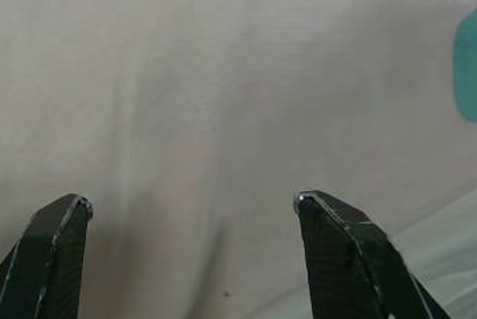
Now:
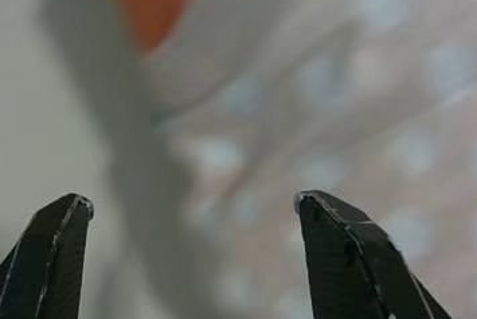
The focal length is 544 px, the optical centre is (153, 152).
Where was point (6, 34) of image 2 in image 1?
out of view
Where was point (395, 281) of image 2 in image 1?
on the gripper
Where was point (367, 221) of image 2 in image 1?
on the gripper
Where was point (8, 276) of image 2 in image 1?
on the gripper
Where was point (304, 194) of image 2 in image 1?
on the gripper
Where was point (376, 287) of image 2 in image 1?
on the gripper
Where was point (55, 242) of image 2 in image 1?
on the gripper
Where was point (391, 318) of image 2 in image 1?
on the gripper
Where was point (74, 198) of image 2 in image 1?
on the gripper
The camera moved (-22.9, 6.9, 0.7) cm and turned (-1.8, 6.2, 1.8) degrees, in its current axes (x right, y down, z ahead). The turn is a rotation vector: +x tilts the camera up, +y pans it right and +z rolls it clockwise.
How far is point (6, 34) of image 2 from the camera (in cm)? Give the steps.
Match in image 1: out of view, so can't triangulate
Depth: about 27.6 cm
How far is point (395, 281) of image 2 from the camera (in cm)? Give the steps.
Match in image 1: it moves with the camera, so can't triangulate
Depth: about 7.8 cm
